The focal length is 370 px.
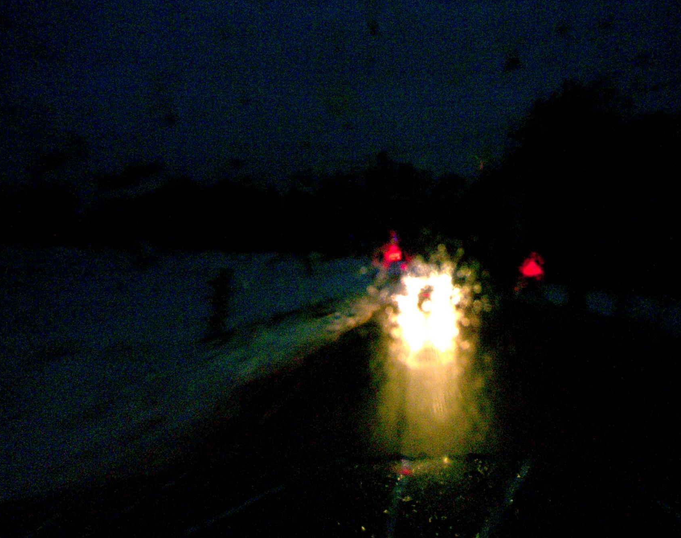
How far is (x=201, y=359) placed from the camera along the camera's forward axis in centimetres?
685

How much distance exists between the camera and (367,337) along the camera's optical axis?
9162 millimetres

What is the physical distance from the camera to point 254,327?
31.9 ft

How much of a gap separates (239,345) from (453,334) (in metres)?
5.45

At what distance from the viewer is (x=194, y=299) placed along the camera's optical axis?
15.8 meters

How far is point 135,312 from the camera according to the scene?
1230cm

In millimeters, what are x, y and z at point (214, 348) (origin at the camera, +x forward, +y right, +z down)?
(7505, -2294, 1511)

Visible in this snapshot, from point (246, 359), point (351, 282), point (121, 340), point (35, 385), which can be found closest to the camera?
point (35, 385)

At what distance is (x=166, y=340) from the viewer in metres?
8.51

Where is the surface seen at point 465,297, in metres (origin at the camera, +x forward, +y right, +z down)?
(23.10, 8.35, 1.90)

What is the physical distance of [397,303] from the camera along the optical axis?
59.6 ft

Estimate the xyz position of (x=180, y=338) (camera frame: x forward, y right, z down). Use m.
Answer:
(8.82, -3.38, 1.53)

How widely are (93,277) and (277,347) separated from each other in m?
20.2

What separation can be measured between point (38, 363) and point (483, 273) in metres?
70.8

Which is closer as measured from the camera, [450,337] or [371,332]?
[450,337]

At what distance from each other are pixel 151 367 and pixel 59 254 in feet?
130

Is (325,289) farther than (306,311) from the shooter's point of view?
Yes

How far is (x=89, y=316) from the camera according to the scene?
11.5 metres

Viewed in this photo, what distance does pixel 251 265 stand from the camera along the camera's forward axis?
3974 cm

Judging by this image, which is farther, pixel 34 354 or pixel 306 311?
pixel 306 311

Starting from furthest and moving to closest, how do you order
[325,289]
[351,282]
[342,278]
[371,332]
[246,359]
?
[342,278]
[351,282]
[325,289]
[371,332]
[246,359]

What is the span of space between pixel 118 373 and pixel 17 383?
1.06 meters

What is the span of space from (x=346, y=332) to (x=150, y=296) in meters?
10.0
